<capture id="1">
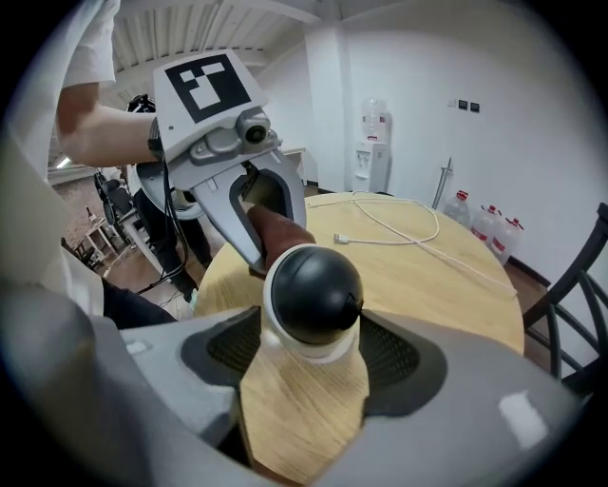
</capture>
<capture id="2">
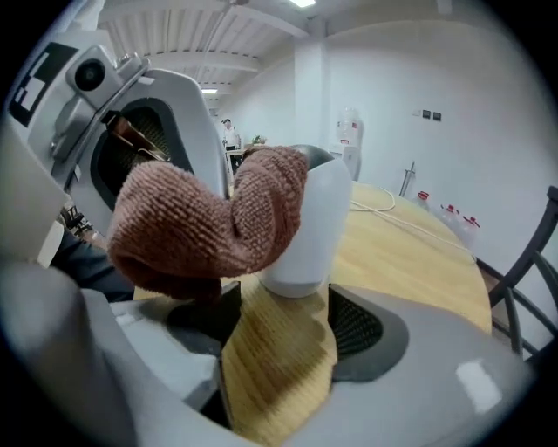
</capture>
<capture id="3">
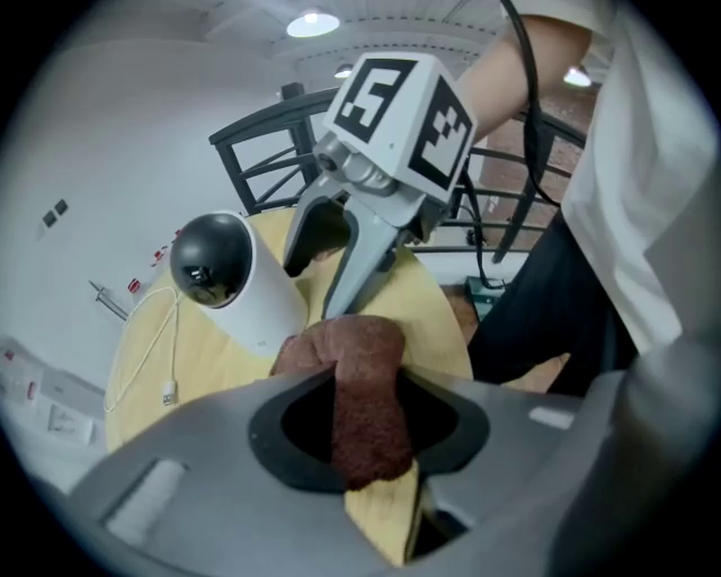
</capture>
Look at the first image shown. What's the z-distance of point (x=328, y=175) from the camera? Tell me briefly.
Its depth is about 194.4 cm.
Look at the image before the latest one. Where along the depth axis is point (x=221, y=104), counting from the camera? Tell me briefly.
The camera is 371.4 cm from point (x=221, y=104).
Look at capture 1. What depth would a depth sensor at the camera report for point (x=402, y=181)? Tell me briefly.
Somewhere near 139.1 cm.
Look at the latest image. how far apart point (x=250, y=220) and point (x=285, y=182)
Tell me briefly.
Estimated: 87.8 cm.
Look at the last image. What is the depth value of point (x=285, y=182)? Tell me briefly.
Point (x=285, y=182) sits about 96.4 cm away.
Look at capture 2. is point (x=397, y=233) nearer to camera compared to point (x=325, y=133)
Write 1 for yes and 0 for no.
1
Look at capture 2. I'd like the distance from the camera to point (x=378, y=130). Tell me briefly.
About 110.8 cm.
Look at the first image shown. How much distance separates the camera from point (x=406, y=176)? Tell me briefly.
Approximately 133.2 cm.
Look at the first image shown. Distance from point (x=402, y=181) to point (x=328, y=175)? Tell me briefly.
About 99.1 cm, straight-line.
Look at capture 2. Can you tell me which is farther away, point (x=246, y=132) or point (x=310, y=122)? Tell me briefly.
Point (x=246, y=132) lies farther out.
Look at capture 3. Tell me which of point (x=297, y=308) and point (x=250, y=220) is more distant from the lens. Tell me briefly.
That's point (x=250, y=220).
